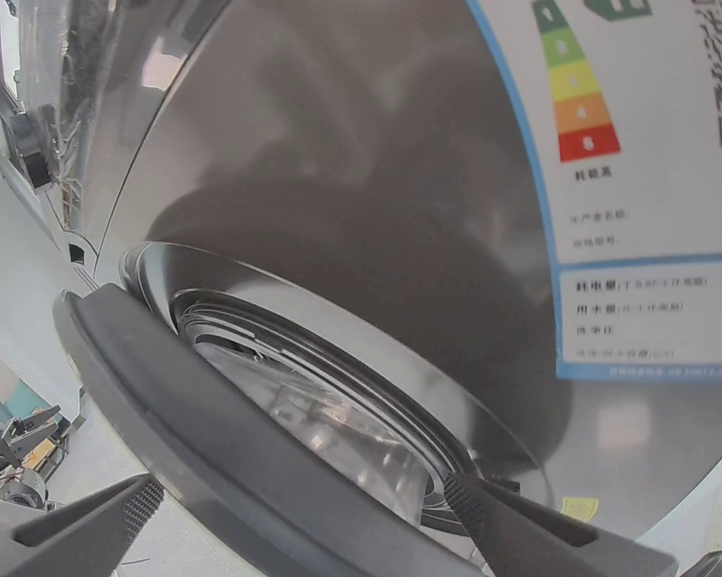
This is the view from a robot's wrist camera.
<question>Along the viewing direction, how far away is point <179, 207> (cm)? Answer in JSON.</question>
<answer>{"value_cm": 9.5}</answer>
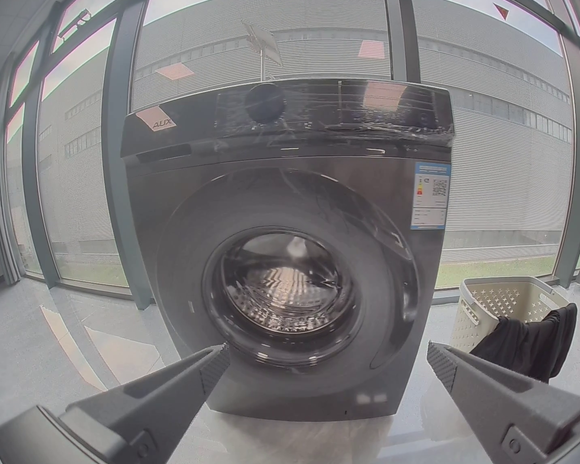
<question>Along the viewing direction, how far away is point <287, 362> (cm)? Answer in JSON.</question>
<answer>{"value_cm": 40.6}</answer>
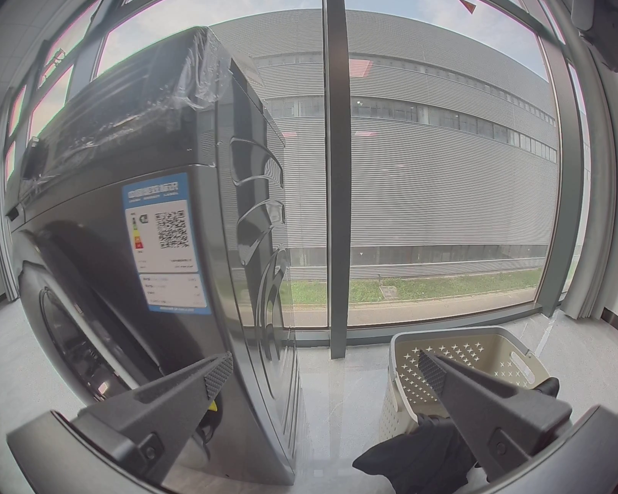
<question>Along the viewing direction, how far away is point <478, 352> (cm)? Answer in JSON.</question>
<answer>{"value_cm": 40.8}</answer>
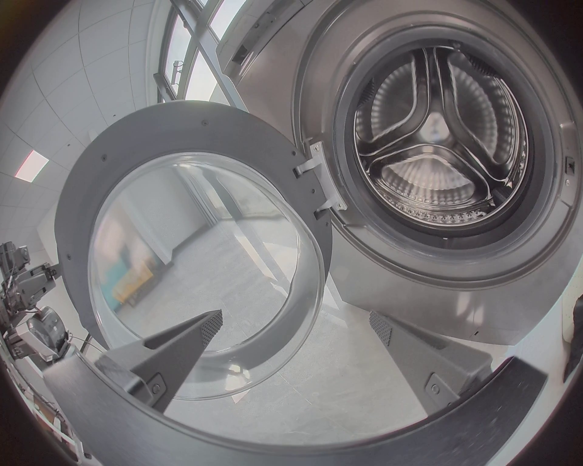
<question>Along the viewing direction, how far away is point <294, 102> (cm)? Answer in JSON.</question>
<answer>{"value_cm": 19.8}</answer>
